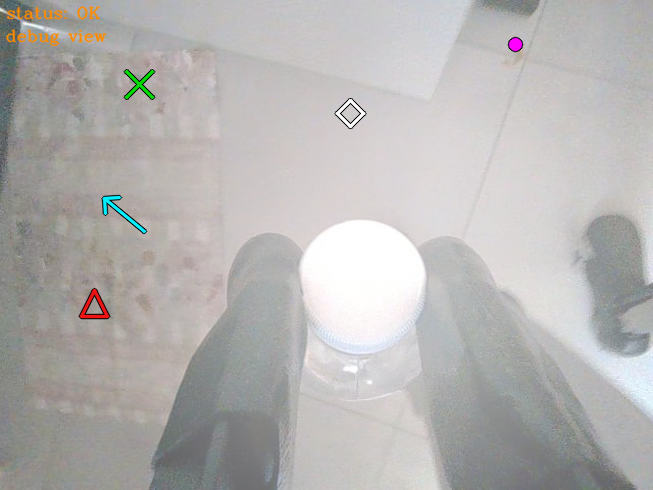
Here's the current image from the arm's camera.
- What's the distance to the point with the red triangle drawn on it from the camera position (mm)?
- 727 millimetres
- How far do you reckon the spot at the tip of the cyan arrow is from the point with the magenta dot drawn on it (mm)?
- 673 millimetres
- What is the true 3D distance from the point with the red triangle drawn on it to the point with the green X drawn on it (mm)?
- 381 millimetres
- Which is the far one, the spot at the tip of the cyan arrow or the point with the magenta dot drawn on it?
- The spot at the tip of the cyan arrow
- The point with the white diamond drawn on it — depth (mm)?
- 608 millimetres
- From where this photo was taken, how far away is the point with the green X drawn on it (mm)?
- 655 millimetres
